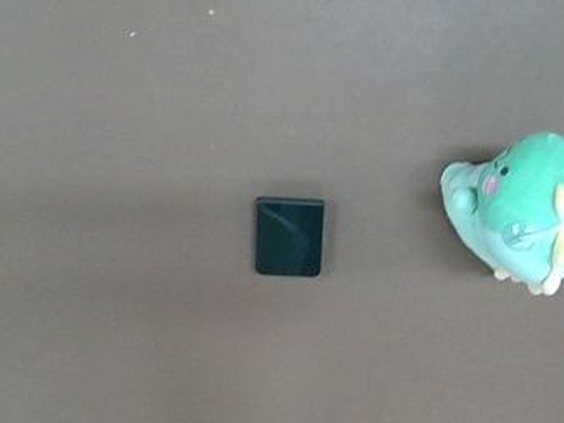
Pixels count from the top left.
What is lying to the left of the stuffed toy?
A dark, squarish object with rounded corners is to the left of the stuffed toy.
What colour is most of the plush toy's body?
The plush toy's body is mostly mint green.
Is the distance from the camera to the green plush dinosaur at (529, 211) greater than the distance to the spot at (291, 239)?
no
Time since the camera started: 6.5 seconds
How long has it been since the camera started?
It has been 6.5 seconds since the camera started.
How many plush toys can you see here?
Just one.
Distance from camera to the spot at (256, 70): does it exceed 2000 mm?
no
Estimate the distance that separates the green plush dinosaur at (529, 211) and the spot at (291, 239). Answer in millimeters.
260 mm
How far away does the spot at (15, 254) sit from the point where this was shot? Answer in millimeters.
715 mm
